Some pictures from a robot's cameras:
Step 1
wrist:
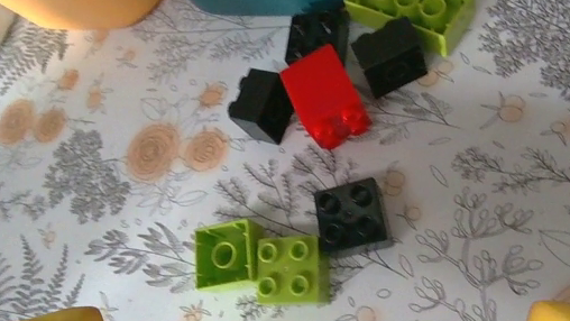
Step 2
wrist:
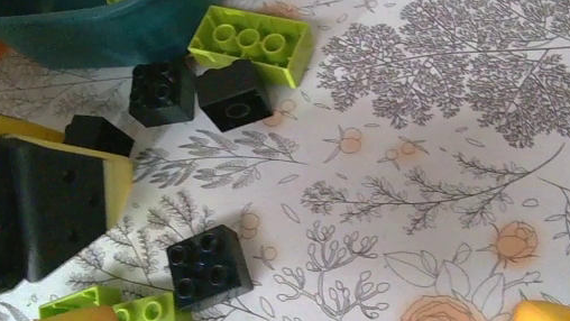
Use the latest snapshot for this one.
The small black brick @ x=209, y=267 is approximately 3.5 centimeters in width.
